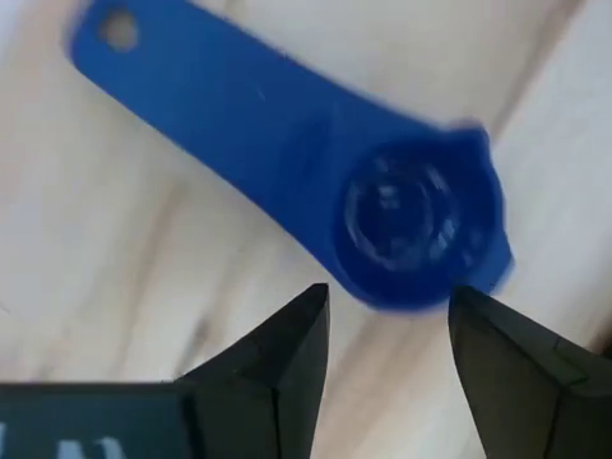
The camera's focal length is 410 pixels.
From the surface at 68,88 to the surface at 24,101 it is 11 mm.
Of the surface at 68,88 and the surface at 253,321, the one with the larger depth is the surface at 253,321.
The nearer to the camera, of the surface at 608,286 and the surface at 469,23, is the surface at 469,23.
